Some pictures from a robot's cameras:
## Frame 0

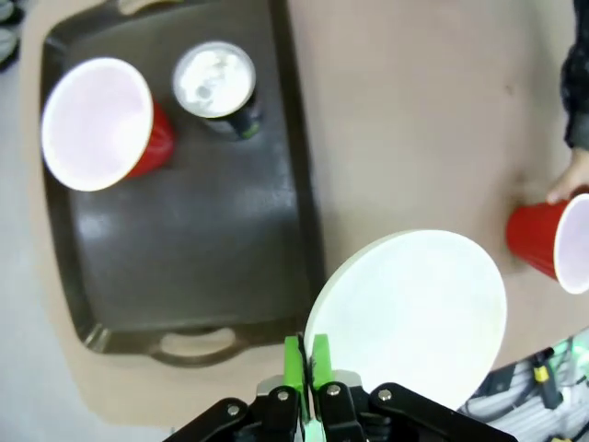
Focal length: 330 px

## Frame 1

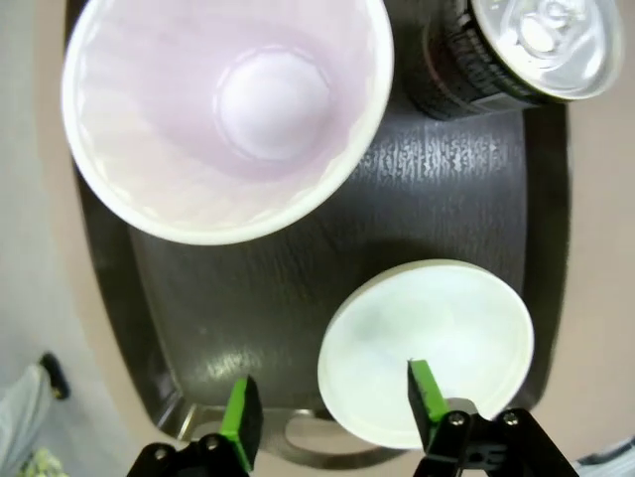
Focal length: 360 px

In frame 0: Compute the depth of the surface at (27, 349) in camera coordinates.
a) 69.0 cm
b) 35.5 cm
b)
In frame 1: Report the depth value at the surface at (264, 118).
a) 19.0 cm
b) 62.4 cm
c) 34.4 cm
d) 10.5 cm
a)
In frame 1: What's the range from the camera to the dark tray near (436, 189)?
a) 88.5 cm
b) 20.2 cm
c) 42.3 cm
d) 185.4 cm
b)
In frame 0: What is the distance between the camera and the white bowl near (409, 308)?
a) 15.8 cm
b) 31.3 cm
a)
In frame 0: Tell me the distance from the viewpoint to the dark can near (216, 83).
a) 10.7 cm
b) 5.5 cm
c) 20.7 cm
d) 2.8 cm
c)
